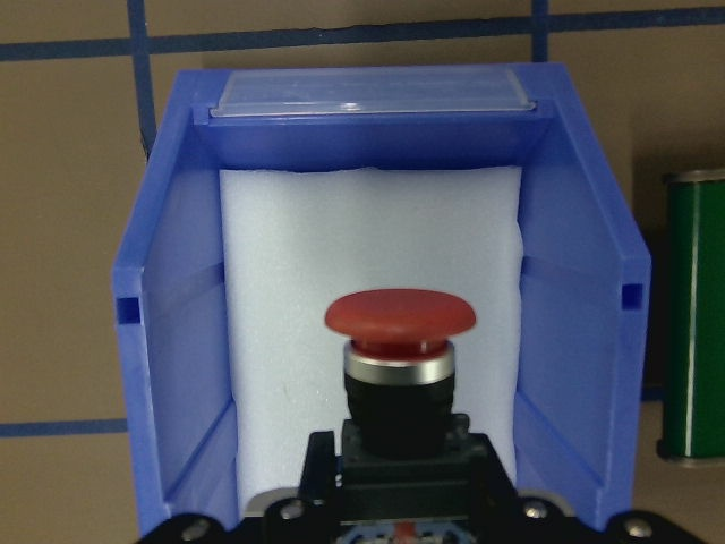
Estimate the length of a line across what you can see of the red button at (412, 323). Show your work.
True span ≈ 4.1 cm
Endpoints: (326, 323), (474, 323)
Span in the image = 474 - 326 = 148 px
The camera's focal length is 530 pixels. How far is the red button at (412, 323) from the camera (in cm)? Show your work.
Depth = focal length × true span / span in the image = 530 × 4.1 / 148 = 14.7 cm
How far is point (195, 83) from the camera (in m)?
0.26
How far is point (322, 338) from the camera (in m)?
0.31
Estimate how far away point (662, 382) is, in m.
0.33
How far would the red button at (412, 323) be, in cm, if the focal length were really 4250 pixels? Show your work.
Depth = focal length × true span / span in the image = 4250 × 4.1 / 148 = 117.7 cm
